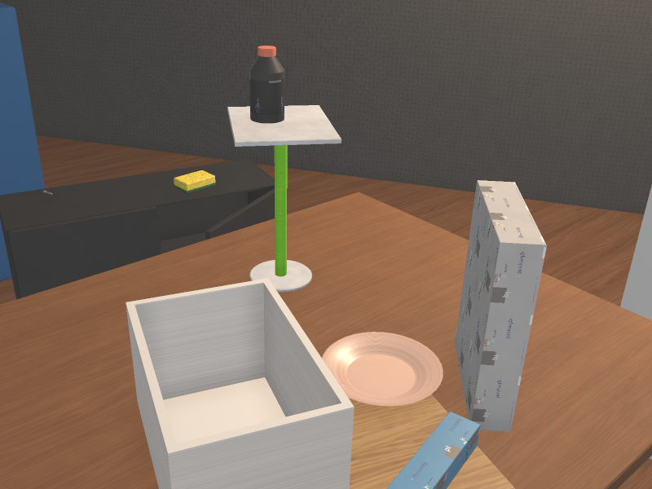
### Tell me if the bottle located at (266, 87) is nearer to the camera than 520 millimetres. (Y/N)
N

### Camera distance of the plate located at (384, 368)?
1073 millimetres

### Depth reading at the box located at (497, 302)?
866 millimetres

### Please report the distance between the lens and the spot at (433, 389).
1003 millimetres

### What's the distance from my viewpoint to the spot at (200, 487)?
702 millimetres

